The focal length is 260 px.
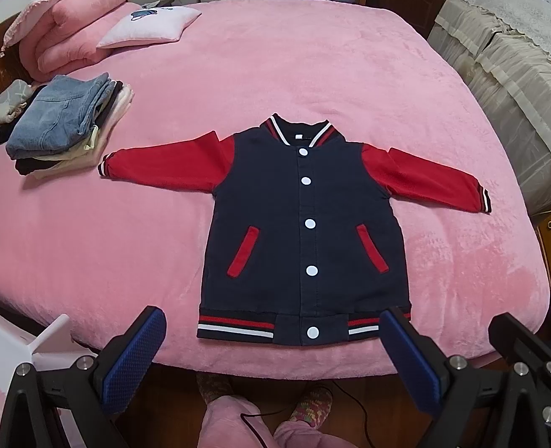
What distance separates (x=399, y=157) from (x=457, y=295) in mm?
342

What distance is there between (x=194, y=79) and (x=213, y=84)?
0.08 metres

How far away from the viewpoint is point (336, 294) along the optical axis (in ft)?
1.38

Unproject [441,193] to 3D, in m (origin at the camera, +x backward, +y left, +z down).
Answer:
(-0.507, -0.382, -0.074)

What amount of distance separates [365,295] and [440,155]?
449mm

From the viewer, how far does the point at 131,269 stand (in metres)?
0.44

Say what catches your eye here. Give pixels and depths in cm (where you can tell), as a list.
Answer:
- pink bed (281,73): 73.6 cm
- folded pink quilt (71,27)
- white pillow (150,27)
- covered sofa (533,90)
- navy varsity jacket (306,233)

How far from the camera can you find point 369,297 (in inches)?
16.28

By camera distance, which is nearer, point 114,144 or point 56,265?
point 56,265

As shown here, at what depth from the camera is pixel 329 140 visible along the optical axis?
59.2 centimetres

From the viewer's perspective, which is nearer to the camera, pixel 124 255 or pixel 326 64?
pixel 124 255

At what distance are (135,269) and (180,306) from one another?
0.12 metres

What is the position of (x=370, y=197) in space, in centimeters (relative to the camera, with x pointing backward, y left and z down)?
(-51.6, -20.0, -5.8)

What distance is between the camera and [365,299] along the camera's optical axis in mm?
412

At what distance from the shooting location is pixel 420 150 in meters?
0.57

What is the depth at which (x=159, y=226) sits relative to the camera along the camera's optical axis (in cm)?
48.4

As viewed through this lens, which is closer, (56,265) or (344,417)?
(56,265)

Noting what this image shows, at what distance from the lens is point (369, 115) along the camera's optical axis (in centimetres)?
64.0
